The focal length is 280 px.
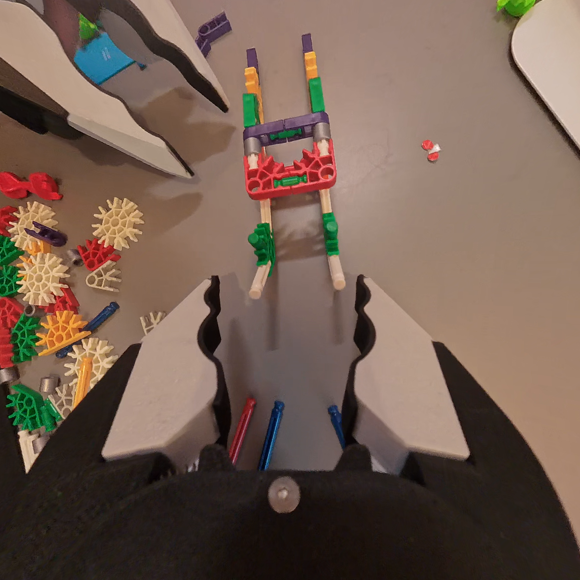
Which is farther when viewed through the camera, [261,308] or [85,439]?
[261,308]

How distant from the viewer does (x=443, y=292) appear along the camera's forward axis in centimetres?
16.3

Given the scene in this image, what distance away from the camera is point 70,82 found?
0.448 ft

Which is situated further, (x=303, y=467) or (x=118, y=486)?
(x=303, y=467)

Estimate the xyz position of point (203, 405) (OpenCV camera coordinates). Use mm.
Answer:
(-22, 29, 67)

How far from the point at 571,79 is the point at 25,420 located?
15.95 inches

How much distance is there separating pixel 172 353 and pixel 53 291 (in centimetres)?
16.8

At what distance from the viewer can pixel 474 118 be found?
0.176m

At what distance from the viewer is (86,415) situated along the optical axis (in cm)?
6.5

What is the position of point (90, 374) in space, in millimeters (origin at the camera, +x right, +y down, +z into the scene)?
(-136, 59, 183)

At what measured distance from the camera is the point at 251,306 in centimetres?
18.0

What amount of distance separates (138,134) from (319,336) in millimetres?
154

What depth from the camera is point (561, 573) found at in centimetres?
4.2

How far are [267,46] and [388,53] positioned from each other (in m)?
0.085

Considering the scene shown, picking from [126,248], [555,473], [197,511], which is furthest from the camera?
[126,248]

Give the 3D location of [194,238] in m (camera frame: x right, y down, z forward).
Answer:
(-0.067, -0.034, 0.194)

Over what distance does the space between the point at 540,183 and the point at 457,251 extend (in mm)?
60

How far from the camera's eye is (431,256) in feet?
0.549

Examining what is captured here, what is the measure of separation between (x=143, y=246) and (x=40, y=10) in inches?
4.99

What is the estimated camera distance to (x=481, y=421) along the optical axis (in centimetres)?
6.5

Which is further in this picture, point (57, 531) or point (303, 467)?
point (303, 467)

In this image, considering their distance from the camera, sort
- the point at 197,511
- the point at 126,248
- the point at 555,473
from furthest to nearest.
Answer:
the point at 126,248
the point at 555,473
the point at 197,511

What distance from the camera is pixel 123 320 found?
0.192 meters
